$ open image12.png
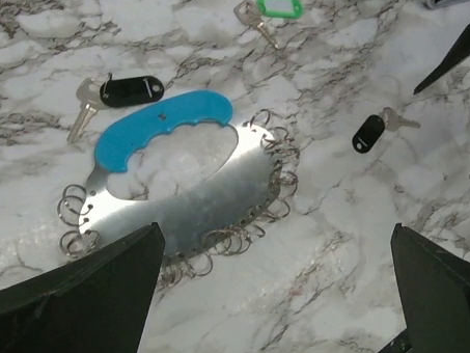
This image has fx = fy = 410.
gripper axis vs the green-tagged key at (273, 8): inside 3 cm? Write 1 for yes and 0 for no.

0

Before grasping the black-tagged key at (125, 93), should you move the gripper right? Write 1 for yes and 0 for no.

0

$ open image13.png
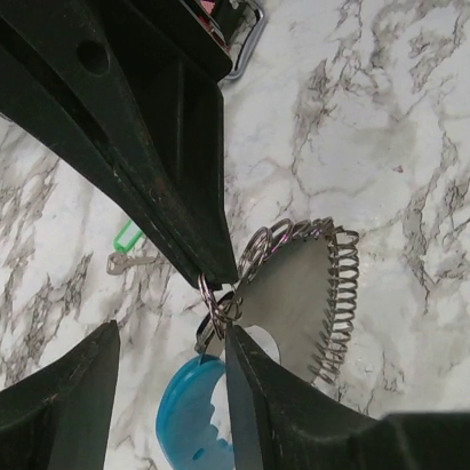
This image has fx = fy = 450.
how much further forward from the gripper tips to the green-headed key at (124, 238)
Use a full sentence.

Moving straight along its axis, the tool tip reaches the level of the green-headed key at (124, 238) after 24.4 cm.

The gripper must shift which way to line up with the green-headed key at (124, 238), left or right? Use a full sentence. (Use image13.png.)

The side of the gripper that the green-headed key at (124, 238) is on is the left.

